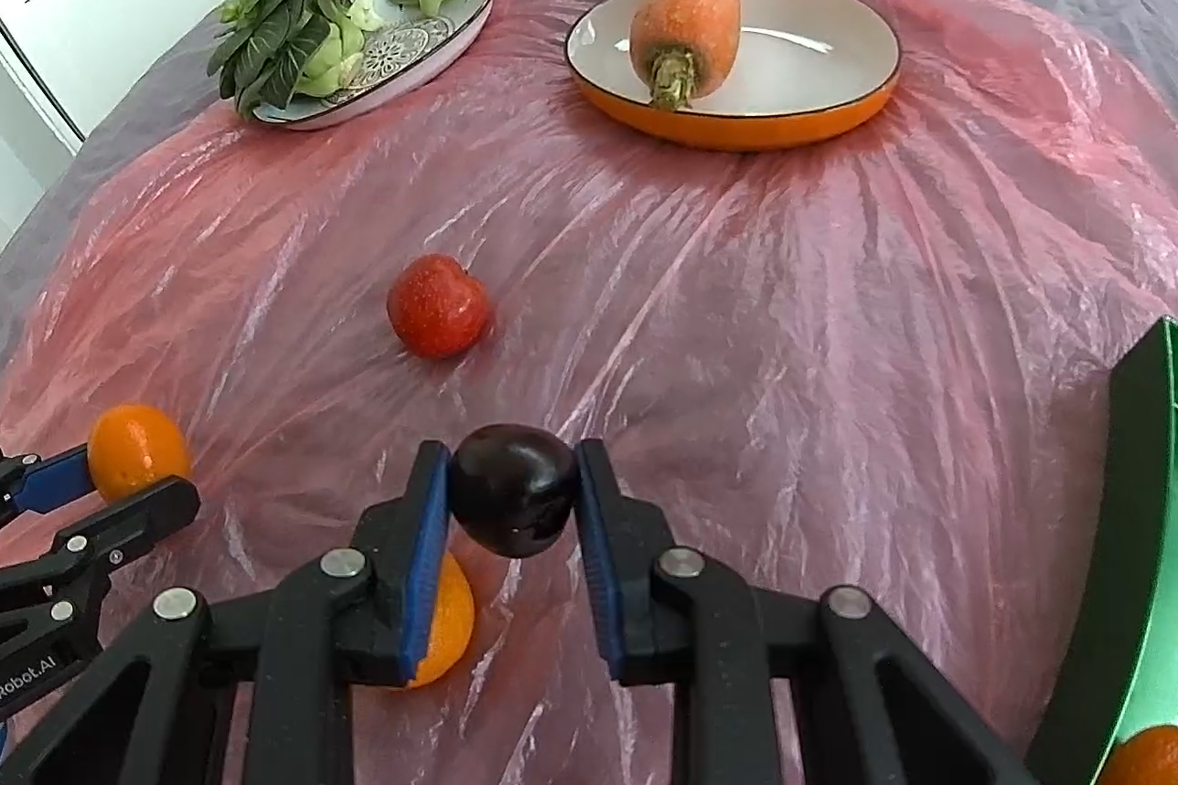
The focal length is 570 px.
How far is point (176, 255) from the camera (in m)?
0.257
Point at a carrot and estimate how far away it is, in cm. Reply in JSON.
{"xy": [691, 3], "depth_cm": 21.0}
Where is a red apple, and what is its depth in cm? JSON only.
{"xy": [436, 304], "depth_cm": 17.8}
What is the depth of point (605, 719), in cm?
10.9
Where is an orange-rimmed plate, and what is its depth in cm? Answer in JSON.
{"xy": [800, 82], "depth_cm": 21.4}
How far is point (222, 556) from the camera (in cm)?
16.6
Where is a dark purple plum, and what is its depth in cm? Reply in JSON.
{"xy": [516, 488], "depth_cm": 10.3}
